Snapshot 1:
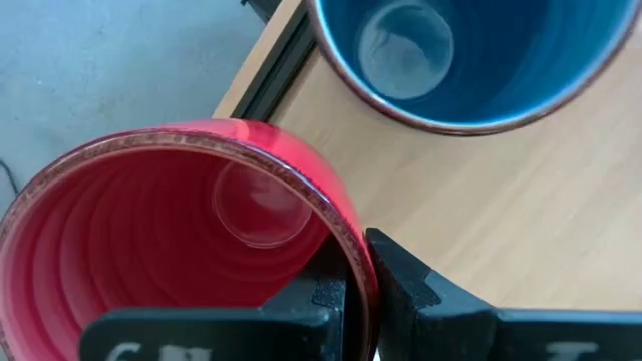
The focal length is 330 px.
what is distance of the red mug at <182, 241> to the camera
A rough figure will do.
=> The red mug at <182, 241> lies at roughly 14 centimetres from the camera.
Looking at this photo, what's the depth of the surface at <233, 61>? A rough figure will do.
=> The surface at <233, 61> appears at a camera distance of 105 centimetres.
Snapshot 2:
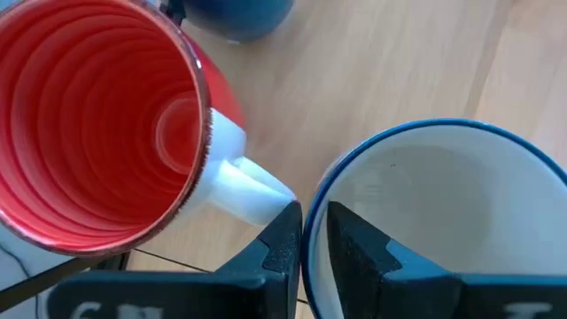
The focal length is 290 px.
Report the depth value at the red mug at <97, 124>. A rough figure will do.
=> Relative to the camera, the red mug at <97, 124> sits at a depth of 13 centimetres.
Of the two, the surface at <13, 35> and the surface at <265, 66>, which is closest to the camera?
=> Out of the surface at <13, 35> and the surface at <265, 66>, closest to the camera is the surface at <13, 35>.
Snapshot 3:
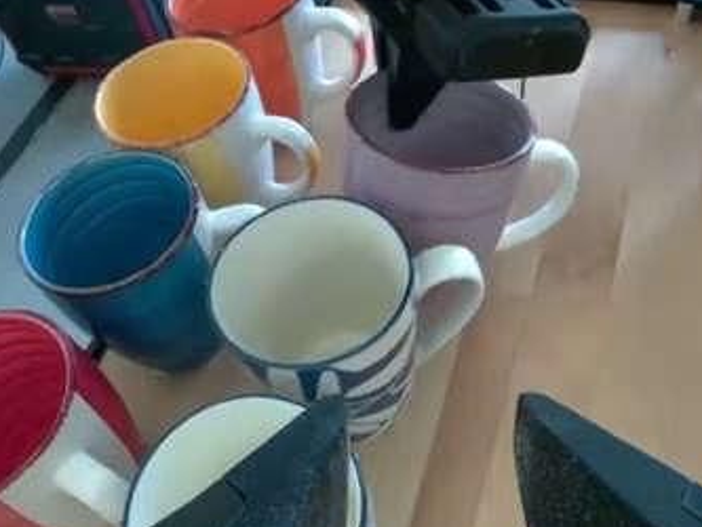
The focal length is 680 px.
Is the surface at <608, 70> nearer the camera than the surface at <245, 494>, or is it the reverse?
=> For the surface at <608, 70> versus the surface at <245, 494>, closer to the camera is the surface at <245, 494>.
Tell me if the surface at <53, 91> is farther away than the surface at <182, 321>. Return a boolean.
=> true
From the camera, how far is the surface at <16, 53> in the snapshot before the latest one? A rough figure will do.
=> The image puts the surface at <16, 53> in the snapshot before the latest one at a depth of 10 centimetres.
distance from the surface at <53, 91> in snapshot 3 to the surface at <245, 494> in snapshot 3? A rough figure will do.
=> Measured point to point, the surface at <53, 91> in snapshot 3 and the surface at <245, 494> in snapshot 3 are 227 centimetres apart.
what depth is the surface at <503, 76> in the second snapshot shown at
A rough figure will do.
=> The scene depth at the surface at <503, 76> in the second snapshot shown is 22 centimetres.
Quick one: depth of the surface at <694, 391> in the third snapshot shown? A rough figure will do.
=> From the look of it, the surface at <694, 391> in the third snapshot shown is 38 centimetres from the camera.
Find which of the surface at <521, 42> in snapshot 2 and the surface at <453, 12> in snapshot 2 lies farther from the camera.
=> Between the surface at <521, 42> in snapshot 2 and the surface at <453, 12> in snapshot 2, the one lying at greater depth is the surface at <521, 42> in snapshot 2.
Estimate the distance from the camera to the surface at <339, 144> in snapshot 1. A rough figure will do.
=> The distance from the camera to the surface at <339, 144> in snapshot 1 comes out to 19 centimetres.
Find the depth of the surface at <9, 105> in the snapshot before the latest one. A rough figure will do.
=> The distance from the camera to the surface at <9, 105> in the snapshot before the latest one comes out to 10 centimetres.
